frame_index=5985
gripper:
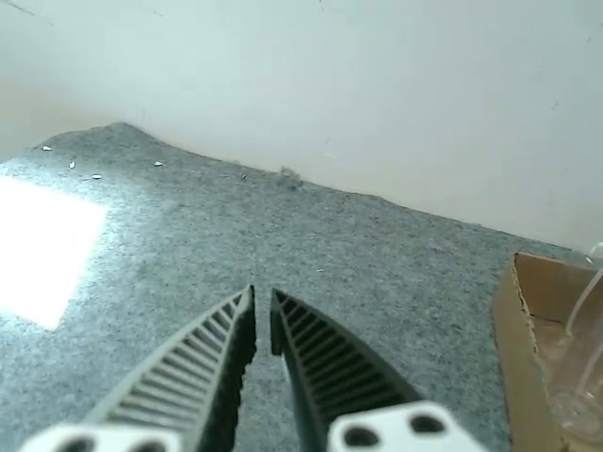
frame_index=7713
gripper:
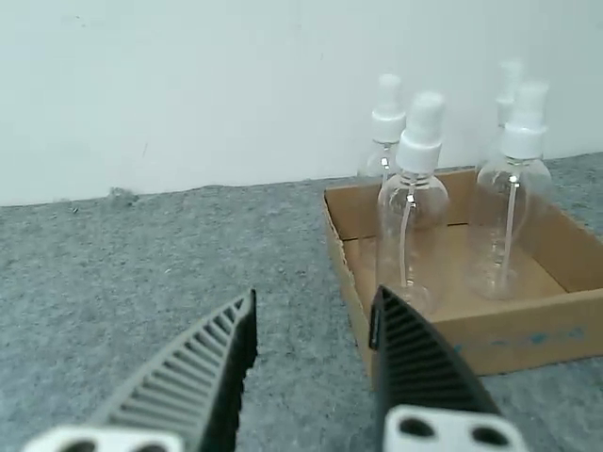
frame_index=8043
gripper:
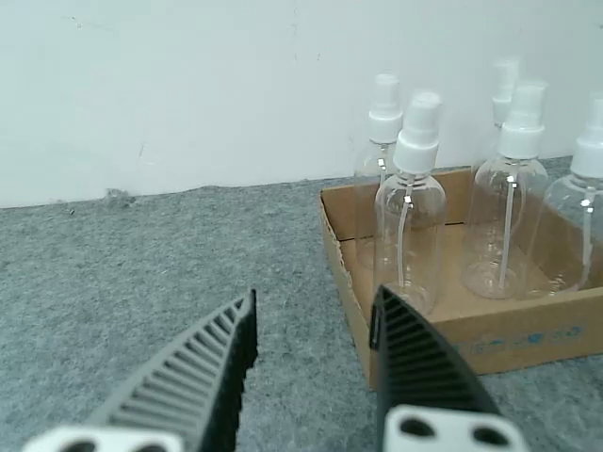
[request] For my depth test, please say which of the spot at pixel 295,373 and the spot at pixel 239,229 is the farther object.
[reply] The spot at pixel 239,229 sits farther back.
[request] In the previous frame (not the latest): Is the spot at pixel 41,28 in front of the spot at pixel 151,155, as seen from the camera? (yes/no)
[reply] Yes.
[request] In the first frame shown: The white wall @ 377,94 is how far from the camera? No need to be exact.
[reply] Around 47 cm.
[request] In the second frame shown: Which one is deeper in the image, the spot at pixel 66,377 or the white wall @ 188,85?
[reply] It would be the white wall @ 188,85.
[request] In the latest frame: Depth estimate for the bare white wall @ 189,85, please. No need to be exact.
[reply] I'd say 48 cm.
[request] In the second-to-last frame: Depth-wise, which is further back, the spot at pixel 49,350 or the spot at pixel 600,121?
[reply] The spot at pixel 600,121 is further.
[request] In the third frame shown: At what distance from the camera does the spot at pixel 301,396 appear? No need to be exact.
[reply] Close to 31 cm.
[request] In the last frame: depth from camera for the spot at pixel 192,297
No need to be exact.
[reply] That's 40 cm.
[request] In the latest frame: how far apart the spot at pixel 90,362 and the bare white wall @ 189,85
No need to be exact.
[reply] About 31 cm.
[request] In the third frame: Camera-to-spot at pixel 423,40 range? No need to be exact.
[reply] Around 47 cm.
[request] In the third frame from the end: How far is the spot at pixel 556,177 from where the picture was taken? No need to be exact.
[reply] Roughly 47 cm from the viewpoint.
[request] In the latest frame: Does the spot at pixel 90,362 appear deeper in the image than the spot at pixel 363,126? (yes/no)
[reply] No.
